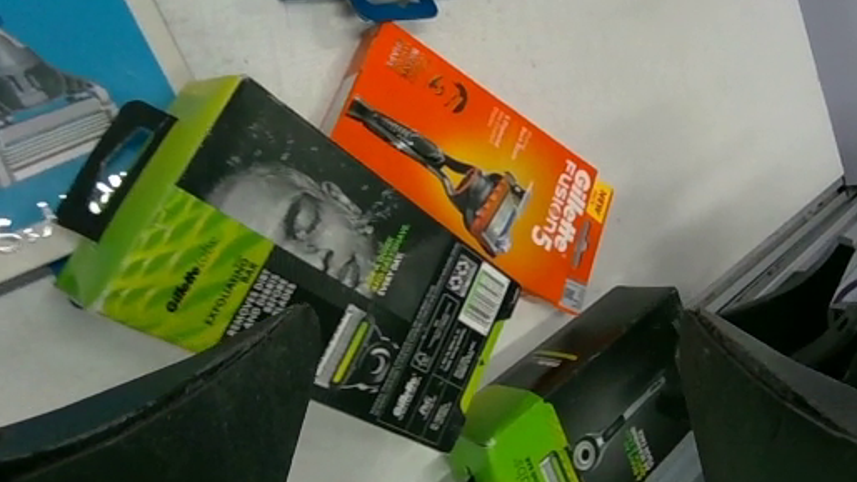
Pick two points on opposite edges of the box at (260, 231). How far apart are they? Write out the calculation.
Real size ≈ 19.4 cm
Endpoints: (90, 161), (498, 330)
Apparent size = √((498 − 90)² + (330 − 161)²) = 442 px
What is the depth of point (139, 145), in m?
0.239
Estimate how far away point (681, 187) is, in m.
0.549
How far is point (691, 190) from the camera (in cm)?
55.8
